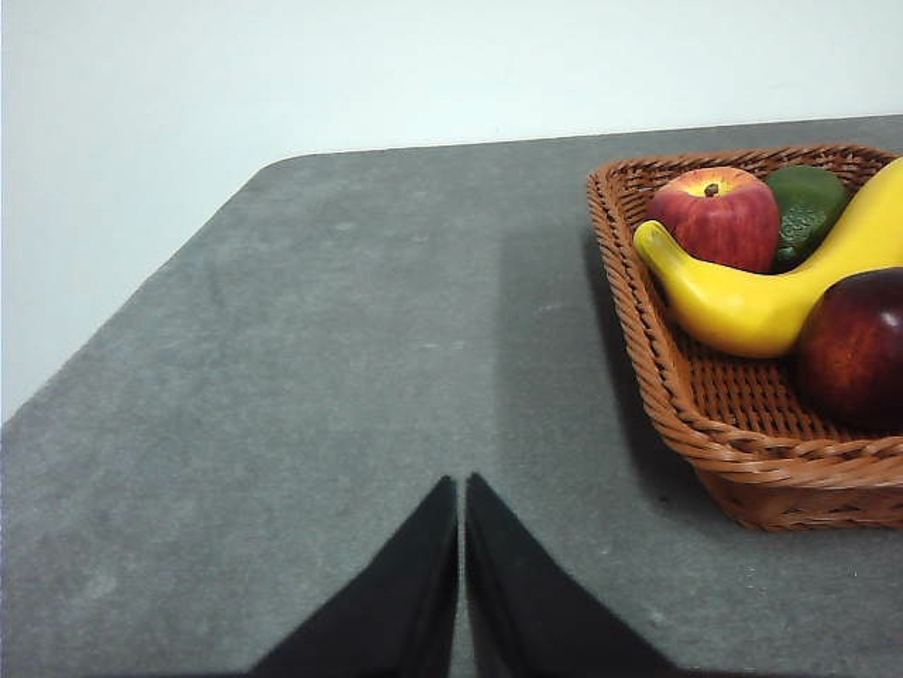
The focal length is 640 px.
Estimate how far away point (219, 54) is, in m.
0.672
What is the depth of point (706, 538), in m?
0.247
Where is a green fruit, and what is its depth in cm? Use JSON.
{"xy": [810, 194], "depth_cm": 36.5}
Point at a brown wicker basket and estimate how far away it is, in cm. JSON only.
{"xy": [782, 469], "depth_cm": 19.6}
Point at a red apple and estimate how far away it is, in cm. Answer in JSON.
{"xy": [723, 215], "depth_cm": 32.3}
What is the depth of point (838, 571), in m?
0.231
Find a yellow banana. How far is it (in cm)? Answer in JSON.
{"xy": [744, 314], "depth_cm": 29.2}
